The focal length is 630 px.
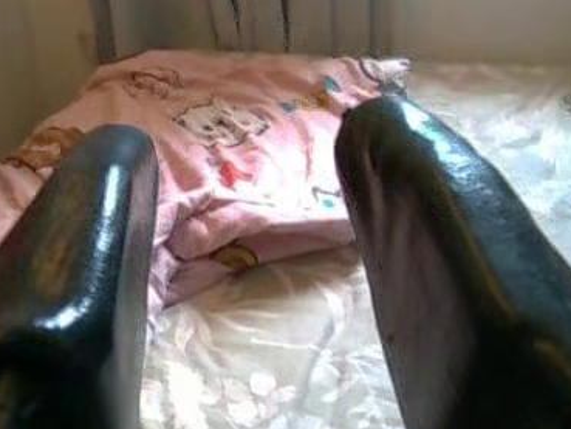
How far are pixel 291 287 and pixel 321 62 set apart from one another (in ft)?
2.232

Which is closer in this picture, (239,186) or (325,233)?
(325,233)

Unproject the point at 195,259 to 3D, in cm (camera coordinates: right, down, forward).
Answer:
(-11.3, 5.6, 76.4)

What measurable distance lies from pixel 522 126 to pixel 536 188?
0.749ft

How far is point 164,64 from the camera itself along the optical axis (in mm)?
1346

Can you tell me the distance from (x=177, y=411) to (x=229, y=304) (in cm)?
17.7

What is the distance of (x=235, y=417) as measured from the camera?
0.595 meters

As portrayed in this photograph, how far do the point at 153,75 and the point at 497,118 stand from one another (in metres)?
0.701

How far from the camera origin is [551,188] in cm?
98.9

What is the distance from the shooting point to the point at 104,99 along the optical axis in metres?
1.267

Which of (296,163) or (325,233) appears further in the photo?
(296,163)

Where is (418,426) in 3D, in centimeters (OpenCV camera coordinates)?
(1.8, 2.8, 8.3)

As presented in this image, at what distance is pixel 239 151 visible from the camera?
41.57 inches

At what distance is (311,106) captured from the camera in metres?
1.230

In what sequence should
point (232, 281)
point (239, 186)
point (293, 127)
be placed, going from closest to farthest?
point (232, 281) → point (239, 186) → point (293, 127)

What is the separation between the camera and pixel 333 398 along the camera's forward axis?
0.624 m

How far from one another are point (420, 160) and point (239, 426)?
0.555m

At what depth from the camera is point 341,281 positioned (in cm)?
79.2

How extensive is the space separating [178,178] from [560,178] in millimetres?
599

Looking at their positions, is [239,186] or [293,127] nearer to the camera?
[239,186]

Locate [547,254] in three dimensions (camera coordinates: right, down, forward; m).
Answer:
(0.028, 0.004, 0.069)

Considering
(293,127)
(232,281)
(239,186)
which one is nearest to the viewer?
(232,281)

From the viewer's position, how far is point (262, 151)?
1057 mm
